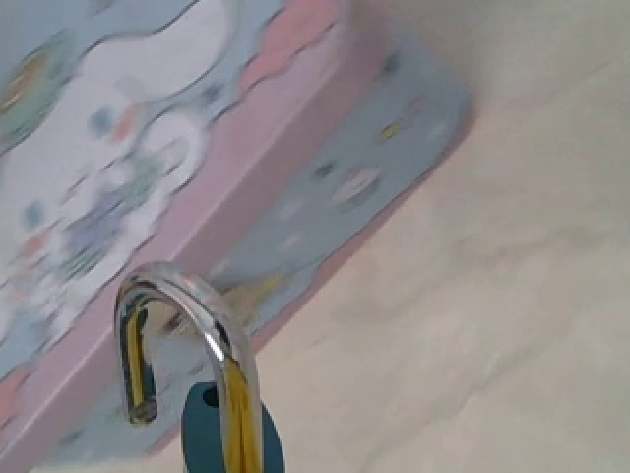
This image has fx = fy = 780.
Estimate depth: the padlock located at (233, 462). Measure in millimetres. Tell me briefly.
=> Approximately 83 millimetres.
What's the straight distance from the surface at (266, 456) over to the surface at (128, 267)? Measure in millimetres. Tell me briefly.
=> Approximately 108 millimetres.
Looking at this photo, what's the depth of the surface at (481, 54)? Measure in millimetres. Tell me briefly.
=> Roughly 229 millimetres.
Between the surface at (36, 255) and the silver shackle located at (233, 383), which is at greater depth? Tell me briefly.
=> The surface at (36, 255) is the farther one.
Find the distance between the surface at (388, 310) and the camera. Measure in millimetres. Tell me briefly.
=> That's 232 millimetres.
